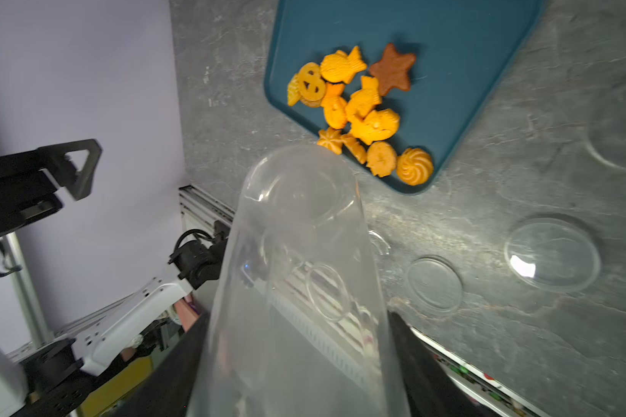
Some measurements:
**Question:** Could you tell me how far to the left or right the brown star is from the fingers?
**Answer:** Something like 4.1 inches right.

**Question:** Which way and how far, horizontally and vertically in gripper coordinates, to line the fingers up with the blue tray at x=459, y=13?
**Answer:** Move 6.2 inches right and 4.5 inches up.

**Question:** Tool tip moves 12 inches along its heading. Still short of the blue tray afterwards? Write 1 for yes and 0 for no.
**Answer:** 0

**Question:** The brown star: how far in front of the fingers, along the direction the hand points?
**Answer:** Around 9.9 inches to go.

